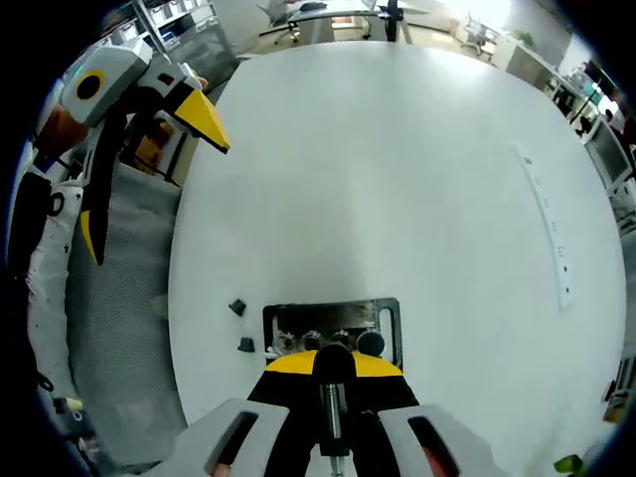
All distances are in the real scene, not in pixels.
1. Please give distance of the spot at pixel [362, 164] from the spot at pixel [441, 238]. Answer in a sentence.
Going straight from the spot at pixel [362, 164] to the spot at pixel [441, 238] covers 13.1 cm.
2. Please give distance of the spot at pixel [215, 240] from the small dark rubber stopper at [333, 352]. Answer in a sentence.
Going straight from the spot at pixel [215, 240] to the small dark rubber stopper at [333, 352] covers 20.6 cm.
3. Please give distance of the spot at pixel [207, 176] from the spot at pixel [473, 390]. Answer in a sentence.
Going straight from the spot at pixel [207, 176] to the spot at pixel [473, 390] covers 46.4 cm.
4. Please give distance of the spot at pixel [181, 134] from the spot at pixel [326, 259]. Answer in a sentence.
Going straight from the spot at pixel [181, 134] to the spot at pixel [326, 259] covers 190.5 cm.
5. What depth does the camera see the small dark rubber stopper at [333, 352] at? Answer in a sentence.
The depth of the small dark rubber stopper at [333, 352] is 11.7 cm.
